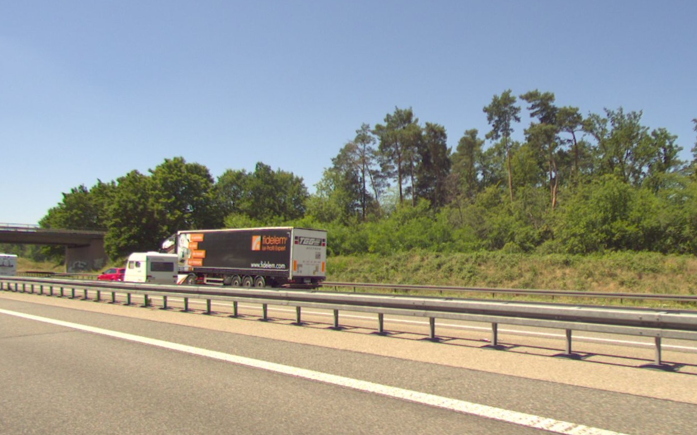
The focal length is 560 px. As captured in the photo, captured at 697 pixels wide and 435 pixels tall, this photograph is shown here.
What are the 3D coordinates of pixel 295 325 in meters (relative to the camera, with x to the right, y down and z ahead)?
(-1.16, 2.34, 12.48)

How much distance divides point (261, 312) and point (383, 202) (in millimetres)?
59842

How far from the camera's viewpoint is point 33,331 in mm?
12560

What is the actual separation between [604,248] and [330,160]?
3559 cm

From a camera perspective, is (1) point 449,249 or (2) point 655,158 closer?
(1) point 449,249

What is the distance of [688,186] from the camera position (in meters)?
43.3

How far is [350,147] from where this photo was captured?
68.0m

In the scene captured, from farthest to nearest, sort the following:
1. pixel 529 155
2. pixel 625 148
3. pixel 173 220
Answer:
pixel 173 220, pixel 529 155, pixel 625 148

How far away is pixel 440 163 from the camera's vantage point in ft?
224

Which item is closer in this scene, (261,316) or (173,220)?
(261,316)

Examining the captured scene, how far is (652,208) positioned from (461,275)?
19.5 meters

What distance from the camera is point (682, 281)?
102ft

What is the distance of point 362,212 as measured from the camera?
72.8m

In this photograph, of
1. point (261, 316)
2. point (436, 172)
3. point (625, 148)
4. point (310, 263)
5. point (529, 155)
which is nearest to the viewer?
point (261, 316)

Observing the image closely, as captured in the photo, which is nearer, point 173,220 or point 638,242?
point 638,242

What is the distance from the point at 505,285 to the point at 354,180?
34.4 meters

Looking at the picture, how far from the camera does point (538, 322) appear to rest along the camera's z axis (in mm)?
7978

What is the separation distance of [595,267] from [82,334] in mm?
32384

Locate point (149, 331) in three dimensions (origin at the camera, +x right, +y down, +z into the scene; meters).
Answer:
(-4.06, 2.30, 11.93)

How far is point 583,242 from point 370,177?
2974 cm

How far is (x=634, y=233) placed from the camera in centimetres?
4451

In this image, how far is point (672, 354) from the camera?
313 inches

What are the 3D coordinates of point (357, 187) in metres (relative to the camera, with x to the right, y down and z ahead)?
(1.28, -3.56, 69.23)
